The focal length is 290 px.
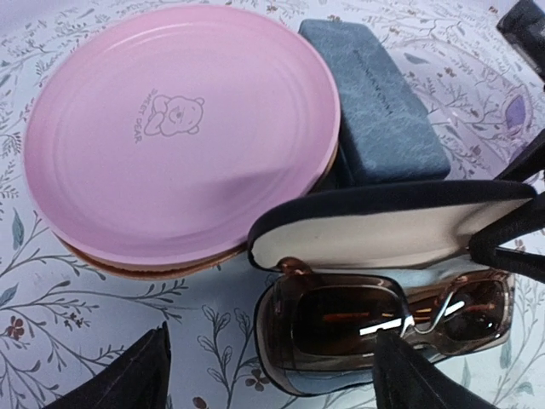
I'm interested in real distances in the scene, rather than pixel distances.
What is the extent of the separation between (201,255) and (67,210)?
8.7 cm

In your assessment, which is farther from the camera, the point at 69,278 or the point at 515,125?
the point at 515,125

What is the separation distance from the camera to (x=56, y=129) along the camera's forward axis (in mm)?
155

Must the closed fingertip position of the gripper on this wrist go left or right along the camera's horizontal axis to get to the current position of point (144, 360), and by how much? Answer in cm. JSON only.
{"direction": "left", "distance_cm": 3.9}

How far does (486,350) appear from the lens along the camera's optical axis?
0.139 metres

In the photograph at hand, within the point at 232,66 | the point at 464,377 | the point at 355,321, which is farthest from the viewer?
the point at 232,66

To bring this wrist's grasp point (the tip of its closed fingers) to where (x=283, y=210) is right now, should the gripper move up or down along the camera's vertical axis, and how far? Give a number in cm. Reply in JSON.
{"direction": "up", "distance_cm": 4.9}

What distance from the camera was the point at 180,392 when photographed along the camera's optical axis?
0.122 meters

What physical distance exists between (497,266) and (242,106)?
18.0cm

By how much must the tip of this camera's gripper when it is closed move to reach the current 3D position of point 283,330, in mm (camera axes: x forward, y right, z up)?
(15, 5, 0)

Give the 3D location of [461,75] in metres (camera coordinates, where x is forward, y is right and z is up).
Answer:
(0.262, 0.220, 0.143)

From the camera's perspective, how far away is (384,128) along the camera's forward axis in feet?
0.531

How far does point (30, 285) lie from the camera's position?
0.438ft

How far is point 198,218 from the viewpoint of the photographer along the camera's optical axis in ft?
0.480

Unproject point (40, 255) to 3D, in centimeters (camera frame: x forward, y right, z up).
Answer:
(14.3, -14.6, -3.5)

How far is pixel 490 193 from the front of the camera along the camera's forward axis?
0.303 feet

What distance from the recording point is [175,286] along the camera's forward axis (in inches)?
5.76

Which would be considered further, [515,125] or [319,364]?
[515,125]

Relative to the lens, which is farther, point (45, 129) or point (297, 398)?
point (45, 129)

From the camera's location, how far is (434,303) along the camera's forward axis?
119 millimetres

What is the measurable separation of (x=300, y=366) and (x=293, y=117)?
13.8cm

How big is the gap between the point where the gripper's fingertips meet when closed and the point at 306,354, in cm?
2.2

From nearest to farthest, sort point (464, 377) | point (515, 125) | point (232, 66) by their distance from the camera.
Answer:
point (464, 377) < point (232, 66) < point (515, 125)

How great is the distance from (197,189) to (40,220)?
0.116 m

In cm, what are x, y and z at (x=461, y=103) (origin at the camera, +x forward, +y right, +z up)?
(23.7, 19.2, 9.7)

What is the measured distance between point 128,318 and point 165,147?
10.0 cm

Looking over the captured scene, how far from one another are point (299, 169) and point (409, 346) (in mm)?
103
